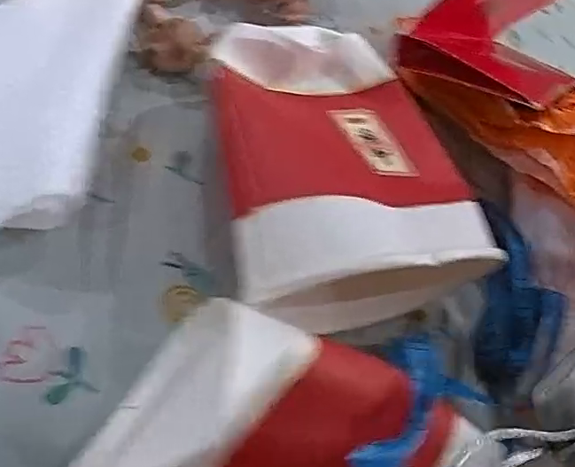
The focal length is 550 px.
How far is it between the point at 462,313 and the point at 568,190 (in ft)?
0.20

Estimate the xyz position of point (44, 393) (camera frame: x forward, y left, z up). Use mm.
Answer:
(123, 61, -38)

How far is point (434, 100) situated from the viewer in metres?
0.21

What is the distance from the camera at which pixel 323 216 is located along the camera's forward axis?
131 millimetres

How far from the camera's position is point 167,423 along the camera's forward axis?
9.7 centimetres

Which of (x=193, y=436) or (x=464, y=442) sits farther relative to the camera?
(x=464, y=442)

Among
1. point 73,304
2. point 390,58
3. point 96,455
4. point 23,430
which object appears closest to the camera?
point 96,455

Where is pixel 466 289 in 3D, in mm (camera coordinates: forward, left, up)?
(185, -63, -17)

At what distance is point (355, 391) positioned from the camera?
11.2cm

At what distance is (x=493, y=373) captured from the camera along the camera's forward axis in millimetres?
172

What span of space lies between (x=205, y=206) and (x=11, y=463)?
0.09 m

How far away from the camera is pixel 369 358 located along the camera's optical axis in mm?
120

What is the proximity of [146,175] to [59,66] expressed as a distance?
4.5cm

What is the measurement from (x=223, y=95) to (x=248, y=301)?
6.2 cm

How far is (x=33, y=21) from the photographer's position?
6.45 inches

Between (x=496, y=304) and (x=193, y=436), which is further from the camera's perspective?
(x=496, y=304)

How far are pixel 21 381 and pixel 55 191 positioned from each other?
0.05 metres

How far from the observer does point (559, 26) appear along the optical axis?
38.1 cm

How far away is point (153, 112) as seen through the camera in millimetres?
176

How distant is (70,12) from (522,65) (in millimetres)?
175

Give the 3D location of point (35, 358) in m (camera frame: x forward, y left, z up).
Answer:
(0.126, 0.064, -0.030)

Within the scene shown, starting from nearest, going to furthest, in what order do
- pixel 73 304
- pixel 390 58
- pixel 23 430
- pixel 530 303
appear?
pixel 23 430
pixel 73 304
pixel 530 303
pixel 390 58

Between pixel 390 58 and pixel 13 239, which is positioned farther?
pixel 390 58
